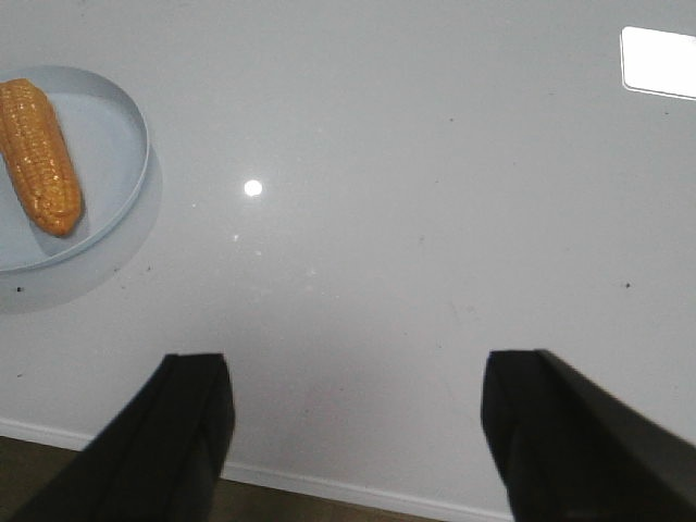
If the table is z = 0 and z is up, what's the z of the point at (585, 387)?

~26.1 centimeters

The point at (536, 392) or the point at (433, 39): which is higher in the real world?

the point at (536, 392)

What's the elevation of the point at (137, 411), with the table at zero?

~25.9 centimeters

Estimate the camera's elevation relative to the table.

~35.3 centimeters

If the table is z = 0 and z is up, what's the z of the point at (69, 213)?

~2.1 centimeters

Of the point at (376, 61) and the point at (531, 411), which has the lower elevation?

the point at (376, 61)

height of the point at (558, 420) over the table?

~26.2 centimeters

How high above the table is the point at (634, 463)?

~27.6 centimeters

